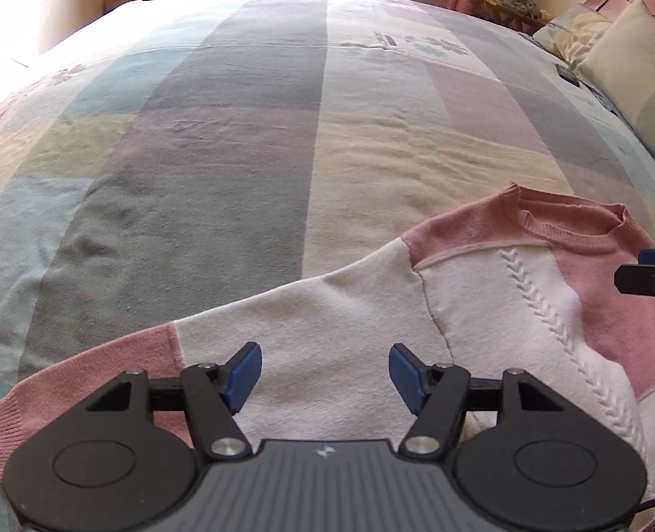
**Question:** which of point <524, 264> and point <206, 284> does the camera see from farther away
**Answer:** Probably point <524, 264>.

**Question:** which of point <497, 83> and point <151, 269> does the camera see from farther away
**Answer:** Probably point <497, 83>.

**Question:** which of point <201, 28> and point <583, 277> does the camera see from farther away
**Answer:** Probably point <201, 28>.

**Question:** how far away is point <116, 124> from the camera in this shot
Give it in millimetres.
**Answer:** I'd say 337 millimetres.

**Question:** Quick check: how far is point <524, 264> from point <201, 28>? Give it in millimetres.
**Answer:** The distance is about 751 millimetres.

